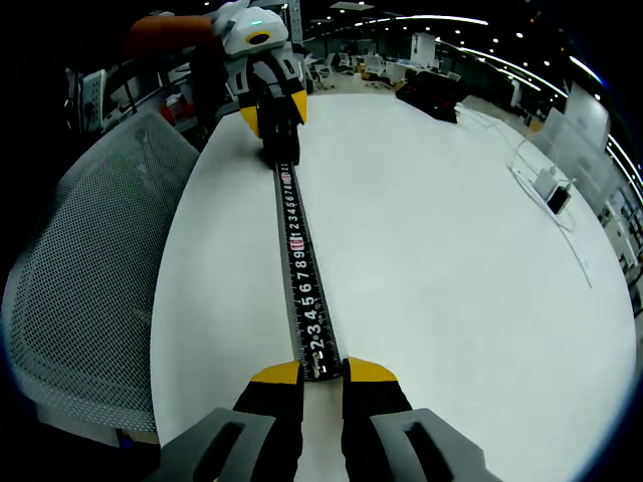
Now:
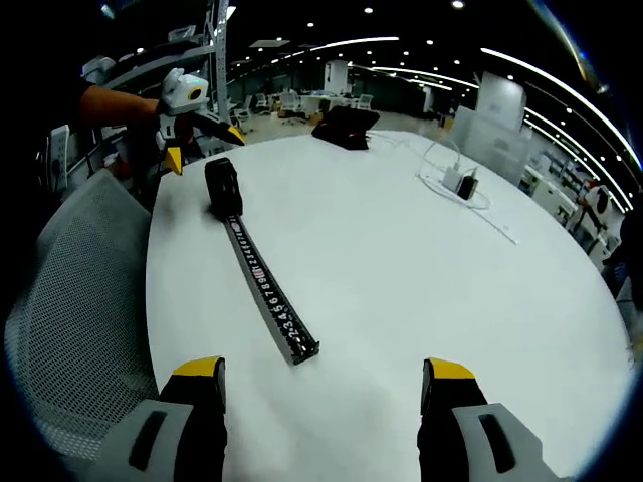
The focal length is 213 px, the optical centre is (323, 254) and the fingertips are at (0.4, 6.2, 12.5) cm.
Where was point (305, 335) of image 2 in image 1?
[332, 351]
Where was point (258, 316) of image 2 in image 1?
[281, 301]
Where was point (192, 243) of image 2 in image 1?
[236, 189]
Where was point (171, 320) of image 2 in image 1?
[183, 281]
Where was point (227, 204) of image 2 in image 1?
[280, 149]
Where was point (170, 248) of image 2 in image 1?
[207, 193]
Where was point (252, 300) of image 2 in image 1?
[280, 276]
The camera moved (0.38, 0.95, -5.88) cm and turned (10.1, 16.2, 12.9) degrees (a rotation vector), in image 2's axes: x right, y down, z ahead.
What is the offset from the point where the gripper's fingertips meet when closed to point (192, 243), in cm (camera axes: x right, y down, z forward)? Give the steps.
Same point in image 1: (236, 189)
Lens distortion: too large to triangulate
Depth by eye ≈ 24.7 cm
Right of the camera ≈ -17.5 cm
Down from the camera ≈ -1.5 cm
Offset = (right, down, depth) - fingertips = (-17.5, -1.5, 24.7) - (0.4, 6.2, 12.5) = (-17.9, -7.7, 12.2) cm
Is that point where the fingertips would close? no
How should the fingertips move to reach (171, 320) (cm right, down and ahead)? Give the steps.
Same point in image 1: (183, 281)
Lens distortion: too large to triangulate
Depth by eye ≈ 16.9 cm
Right of the camera ≈ -15.5 cm
Down from the camera ≈ 6.8 cm
Offset = (right, down, depth) - fingertips = (-15.5, 6.8, 16.9) - (0.4, 6.2, 12.5) = (-15.9, 0.6, 4.4) cm
Is that point where the fingertips would close? no
